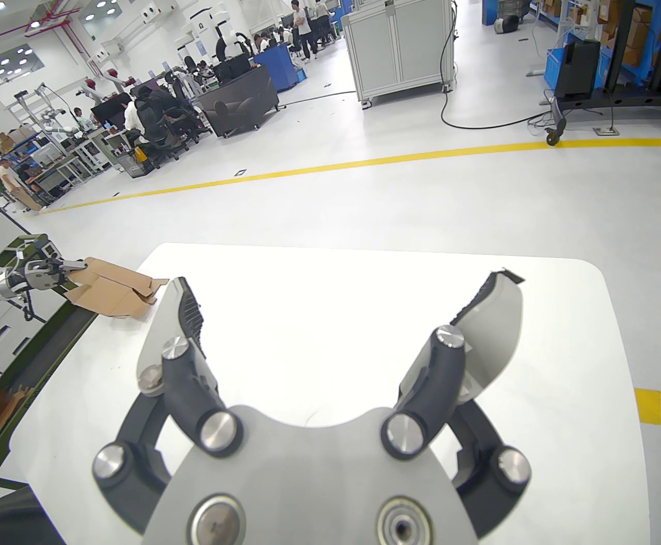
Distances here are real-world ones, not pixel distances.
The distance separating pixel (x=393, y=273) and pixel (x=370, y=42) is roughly 2.9 m.
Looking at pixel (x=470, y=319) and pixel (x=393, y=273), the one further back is pixel (x=393, y=273).
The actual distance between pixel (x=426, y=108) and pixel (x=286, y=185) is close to 1.5 m.
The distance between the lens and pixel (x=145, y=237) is 2.2 m.
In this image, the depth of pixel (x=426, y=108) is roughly 2.3 m.
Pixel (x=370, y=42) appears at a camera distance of 2.3 m.
